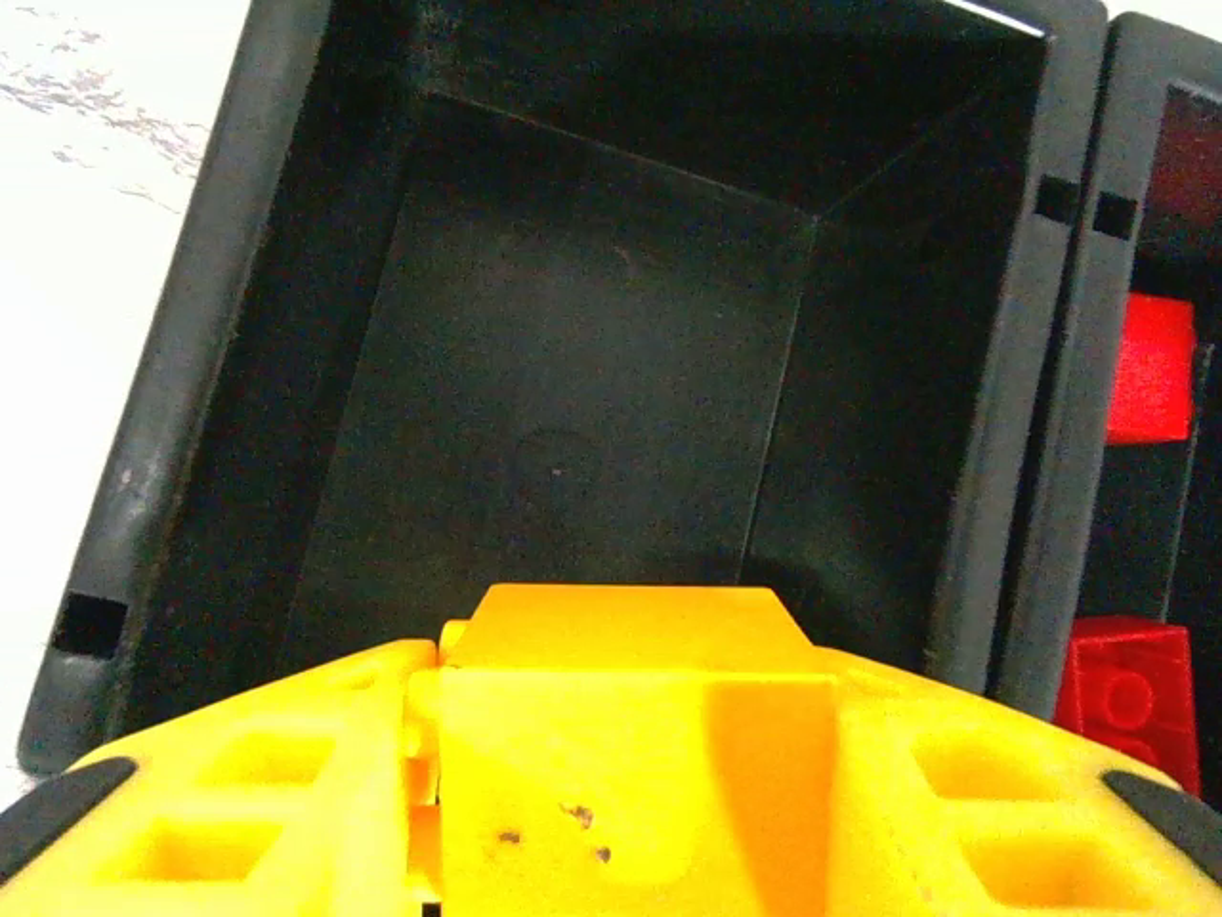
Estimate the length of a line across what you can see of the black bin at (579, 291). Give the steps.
Actual size ~ 12.3 cm
Opposite edges: (134, 384), (1035, 384)
Size in the image = 1035 - 134 = 901 px
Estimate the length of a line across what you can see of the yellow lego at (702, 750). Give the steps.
Actual size ~ 9.0 cm
Opposite edges: (100, 750), (1108, 750)
Size in the image = 1108 - 100 = 1008 px
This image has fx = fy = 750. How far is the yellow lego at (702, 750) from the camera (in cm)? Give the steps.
Depth = focal length * actual size / size in the image = 750 * 9.0 / 1008 = 6.7 cm
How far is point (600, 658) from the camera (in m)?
0.08
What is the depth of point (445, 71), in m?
0.16
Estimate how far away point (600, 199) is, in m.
0.18
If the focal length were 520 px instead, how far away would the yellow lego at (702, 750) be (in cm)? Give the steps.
Depth = focal length * actual size / size in the image = 520 * 9.0 / 1008 = 4.6 cm
